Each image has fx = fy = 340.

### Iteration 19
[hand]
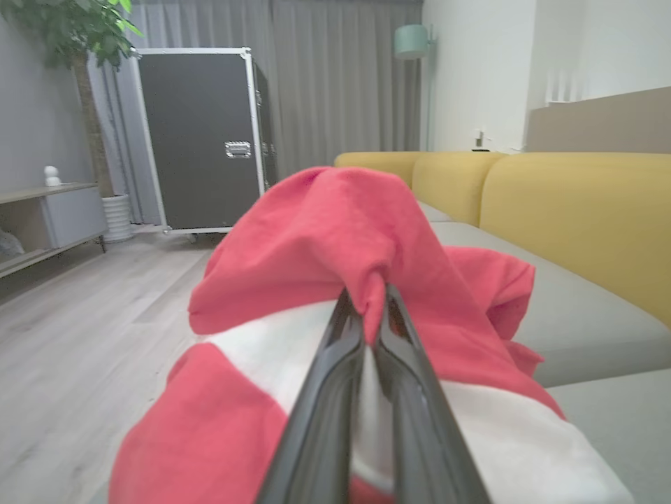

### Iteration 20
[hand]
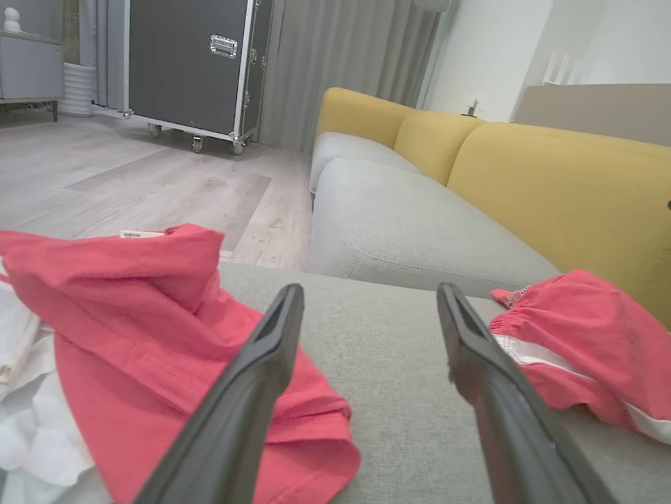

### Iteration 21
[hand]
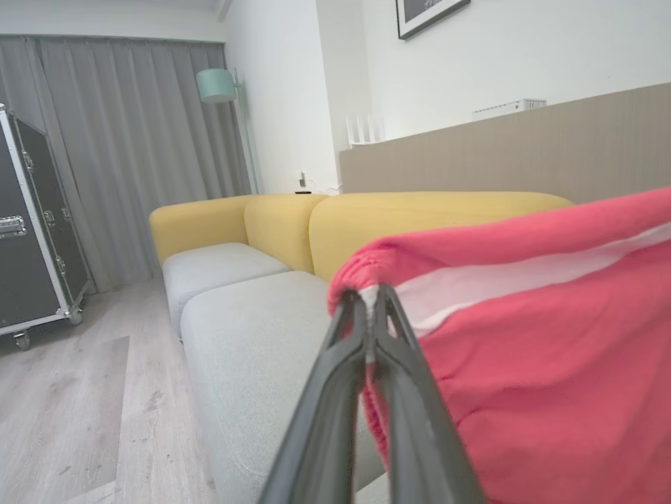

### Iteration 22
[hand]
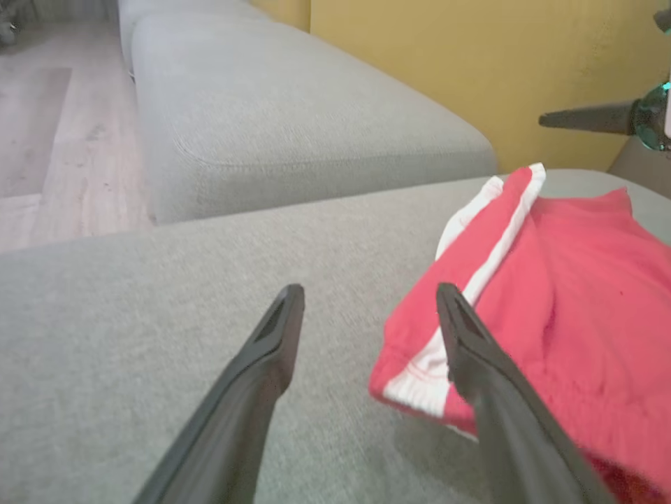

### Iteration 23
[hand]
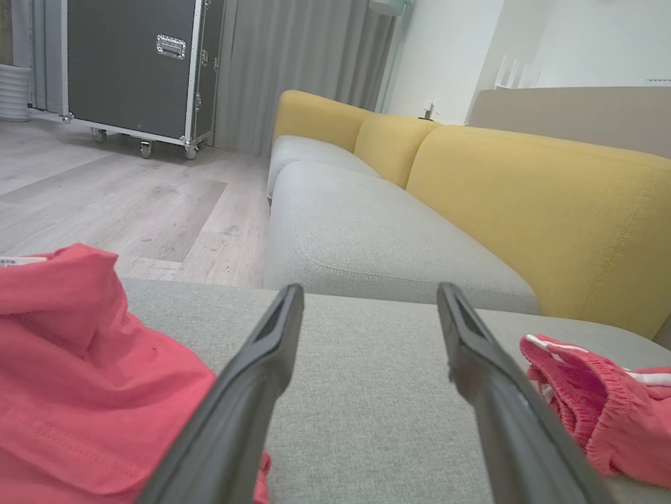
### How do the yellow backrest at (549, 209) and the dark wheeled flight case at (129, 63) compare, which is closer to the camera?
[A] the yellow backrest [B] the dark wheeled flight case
A

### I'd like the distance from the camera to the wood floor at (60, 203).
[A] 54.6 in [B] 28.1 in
A

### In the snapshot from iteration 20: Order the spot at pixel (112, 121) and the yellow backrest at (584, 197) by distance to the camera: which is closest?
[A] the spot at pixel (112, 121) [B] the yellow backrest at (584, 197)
B

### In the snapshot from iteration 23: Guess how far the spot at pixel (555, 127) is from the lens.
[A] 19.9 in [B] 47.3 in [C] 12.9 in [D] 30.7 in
B

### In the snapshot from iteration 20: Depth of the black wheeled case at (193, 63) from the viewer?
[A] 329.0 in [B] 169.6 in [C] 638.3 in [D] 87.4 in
D

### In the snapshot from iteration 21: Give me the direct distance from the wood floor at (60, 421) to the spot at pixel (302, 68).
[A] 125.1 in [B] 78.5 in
B

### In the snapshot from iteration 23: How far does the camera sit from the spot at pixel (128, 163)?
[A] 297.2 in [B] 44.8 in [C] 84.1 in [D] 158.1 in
C

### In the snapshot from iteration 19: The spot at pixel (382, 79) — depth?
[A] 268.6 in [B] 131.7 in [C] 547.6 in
B

